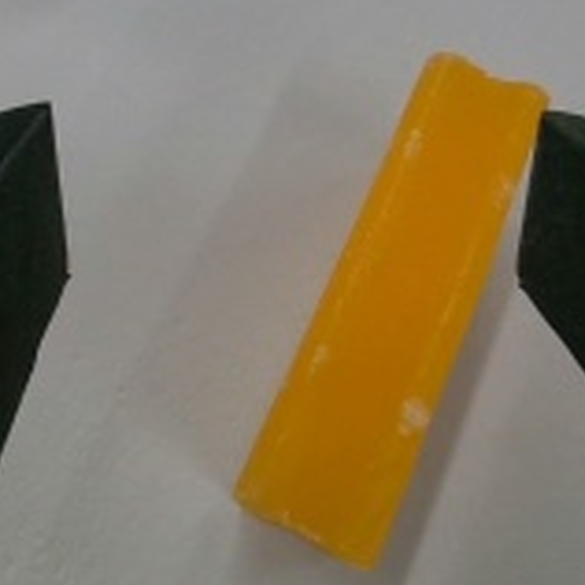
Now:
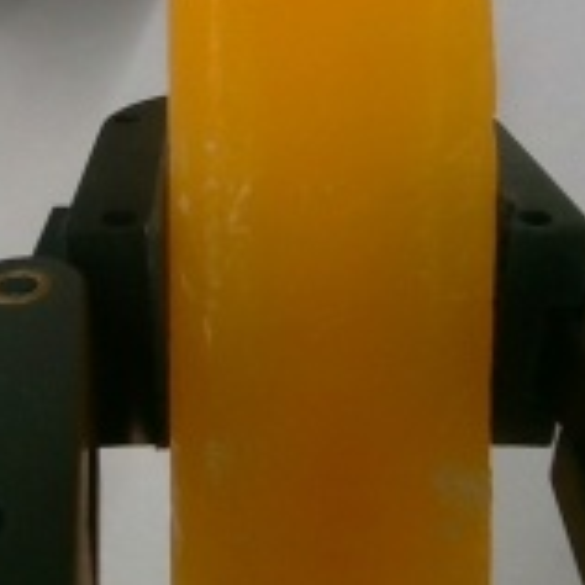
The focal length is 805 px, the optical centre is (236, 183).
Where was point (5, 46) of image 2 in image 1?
out of view
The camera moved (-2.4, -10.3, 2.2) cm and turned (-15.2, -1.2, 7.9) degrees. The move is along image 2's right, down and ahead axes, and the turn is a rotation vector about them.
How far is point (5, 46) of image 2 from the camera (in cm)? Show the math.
Match in image 1: out of view, so can't triangulate
Depth by eye ≈ 21.9 cm
